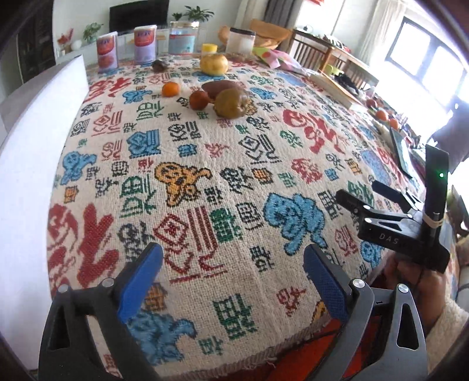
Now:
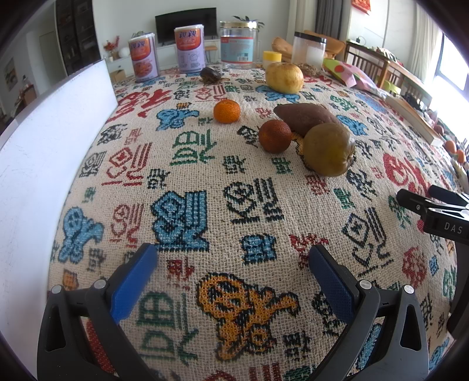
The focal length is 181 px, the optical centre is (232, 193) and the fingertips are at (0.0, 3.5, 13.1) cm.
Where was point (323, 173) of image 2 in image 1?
[228, 117]
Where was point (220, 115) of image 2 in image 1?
[166, 92]
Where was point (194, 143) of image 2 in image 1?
[150, 108]
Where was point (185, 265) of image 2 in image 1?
[148, 161]
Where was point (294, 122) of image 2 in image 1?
[212, 92]
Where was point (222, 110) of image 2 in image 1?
[167, 89]
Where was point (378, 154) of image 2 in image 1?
[278, 109]
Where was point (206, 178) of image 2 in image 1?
[158, 124]
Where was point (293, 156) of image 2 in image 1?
[210, 111]
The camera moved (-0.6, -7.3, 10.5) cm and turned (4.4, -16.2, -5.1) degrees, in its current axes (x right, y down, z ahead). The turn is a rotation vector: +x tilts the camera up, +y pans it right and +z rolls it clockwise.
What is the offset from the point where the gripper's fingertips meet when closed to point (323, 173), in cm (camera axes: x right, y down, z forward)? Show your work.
Same point in image 1: (228, 117)
Lens distortion: too large to triangulate
Estimated depth ≈ 14.0 cm
Right of the camera ≈ 7.8 cm
Down from the camera ≈ -1.7 cm
Offset = (right, down, depth) − fingertips = (7.8, -1.7, 14.0) − (0.0, 3.5, 13.1) = (7.8, -5.2, 0.9) cm
Between the fingers? no
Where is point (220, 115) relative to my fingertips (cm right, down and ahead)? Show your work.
Same point in image 1: (166, 92)
Lens distortion: too large to triangulate
Estimated depth ≈ 18.9 cm
Right of the camera ≈ -1.3 cm
Down from the camera ≈ -8.8 cm
Offset = (right, down, depth) − fingertips = (-1.3, -8.8, 18.9) − (0.0, 3.5, 13.1) = (-1.3, -12.3, 5.8) cm
Between the fingers? no
